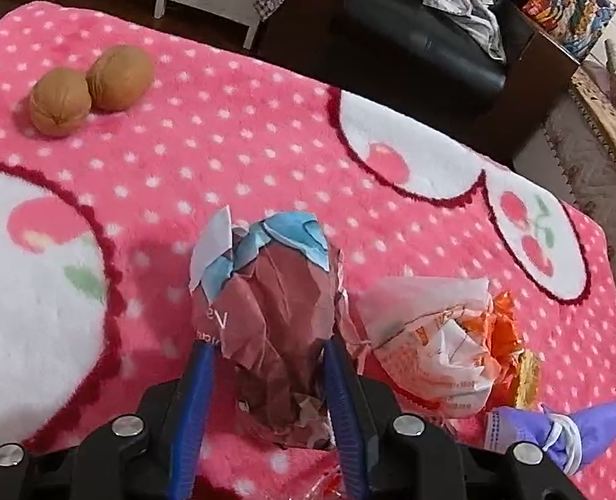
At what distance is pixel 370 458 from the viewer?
0.240 feet

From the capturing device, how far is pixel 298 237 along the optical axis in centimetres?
11.8

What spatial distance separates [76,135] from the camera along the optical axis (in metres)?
0.170

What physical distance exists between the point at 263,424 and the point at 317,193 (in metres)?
0.125

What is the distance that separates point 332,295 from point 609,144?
106.9 centimetres

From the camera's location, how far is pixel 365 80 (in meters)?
1.174

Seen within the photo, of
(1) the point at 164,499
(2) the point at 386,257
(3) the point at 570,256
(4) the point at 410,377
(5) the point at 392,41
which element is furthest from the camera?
(5) the point at 392,41

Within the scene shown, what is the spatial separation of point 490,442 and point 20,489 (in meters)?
0.156

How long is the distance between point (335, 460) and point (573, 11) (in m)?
1.763

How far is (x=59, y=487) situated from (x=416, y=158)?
0.257 metres

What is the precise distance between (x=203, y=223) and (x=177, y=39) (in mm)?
140

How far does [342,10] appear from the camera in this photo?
101.2cm

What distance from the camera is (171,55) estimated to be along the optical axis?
0.218 metres

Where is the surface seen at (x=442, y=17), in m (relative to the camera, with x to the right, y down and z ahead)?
(0.454, -0.745, 1.113)

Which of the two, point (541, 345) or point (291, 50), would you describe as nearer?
point (541, 345)

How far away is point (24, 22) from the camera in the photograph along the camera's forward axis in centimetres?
18.5

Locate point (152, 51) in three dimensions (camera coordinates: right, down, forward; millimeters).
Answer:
(-92, -121, 213)

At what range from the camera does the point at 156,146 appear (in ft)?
0.605

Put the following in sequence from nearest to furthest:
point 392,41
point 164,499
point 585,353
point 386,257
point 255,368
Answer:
point 164,499, point 255,368, point 386,257, point 585,353, point 392,41

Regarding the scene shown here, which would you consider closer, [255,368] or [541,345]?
[255,368]

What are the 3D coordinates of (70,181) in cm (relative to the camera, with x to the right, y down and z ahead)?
(-10.3, -3.0, 15.5)

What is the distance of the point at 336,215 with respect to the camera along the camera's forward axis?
20.4cm

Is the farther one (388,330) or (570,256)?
(570,256)
